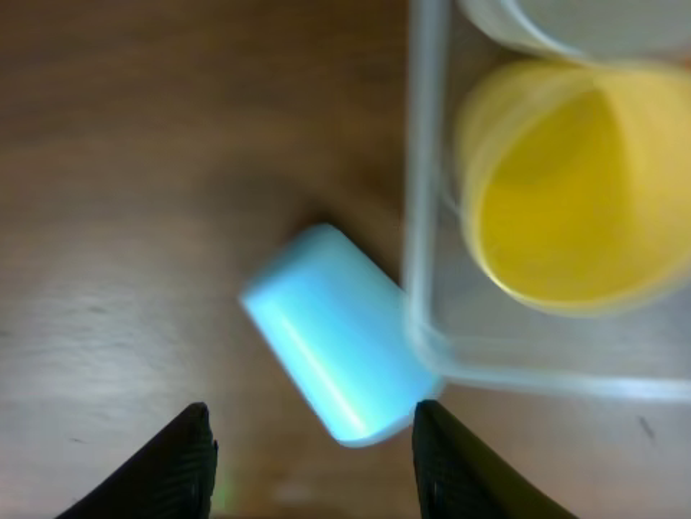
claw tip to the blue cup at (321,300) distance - 4.2 inches
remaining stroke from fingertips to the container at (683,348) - 5.4 inches
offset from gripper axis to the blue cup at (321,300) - Right by 0.1 inches, down by 1.2 inches
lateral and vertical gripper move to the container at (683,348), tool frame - Right by 7.9 inches, down by 3.2 inches
